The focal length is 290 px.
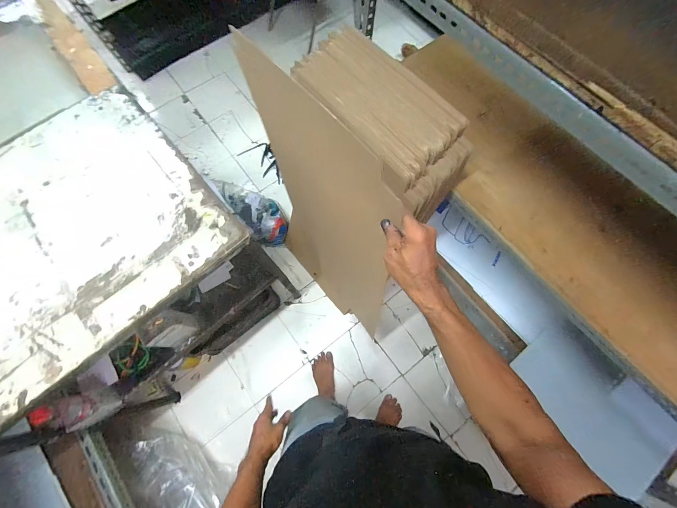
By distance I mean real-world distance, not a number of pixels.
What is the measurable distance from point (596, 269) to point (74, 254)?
3.852ft

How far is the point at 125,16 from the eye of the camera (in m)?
1.584

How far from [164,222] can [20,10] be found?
0.887 meters

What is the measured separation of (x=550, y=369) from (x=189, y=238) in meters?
1.329

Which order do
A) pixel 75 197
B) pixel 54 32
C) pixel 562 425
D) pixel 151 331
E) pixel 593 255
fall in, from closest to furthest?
pixel 593 255 < pixel 75 197 < pixel 151 331 < pixel 54 32 < pixel 562 425

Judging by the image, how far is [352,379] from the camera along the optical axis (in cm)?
128.9

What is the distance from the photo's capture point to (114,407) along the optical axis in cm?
82.2

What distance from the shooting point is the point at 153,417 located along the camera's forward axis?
1173 millimetres

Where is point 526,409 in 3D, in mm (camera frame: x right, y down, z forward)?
(224, 185, 340)

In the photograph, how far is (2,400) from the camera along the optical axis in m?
0.553

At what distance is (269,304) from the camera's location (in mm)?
1290

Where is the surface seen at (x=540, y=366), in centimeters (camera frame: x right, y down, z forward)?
(79.7, 44.3, 113.0)

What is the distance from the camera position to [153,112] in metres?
1.710

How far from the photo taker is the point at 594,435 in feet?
3.492

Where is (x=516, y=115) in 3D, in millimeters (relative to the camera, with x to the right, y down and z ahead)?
(442, -343, 708)

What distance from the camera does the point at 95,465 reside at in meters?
0.828

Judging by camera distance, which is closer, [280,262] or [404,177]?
[404,177]

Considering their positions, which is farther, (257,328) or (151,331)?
(257,328)

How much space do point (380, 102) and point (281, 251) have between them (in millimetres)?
929

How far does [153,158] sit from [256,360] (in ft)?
3.121

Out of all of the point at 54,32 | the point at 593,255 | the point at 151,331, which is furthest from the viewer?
the point at 54,32

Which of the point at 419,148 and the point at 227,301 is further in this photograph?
the point at 227,301

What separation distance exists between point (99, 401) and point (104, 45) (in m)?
1.853
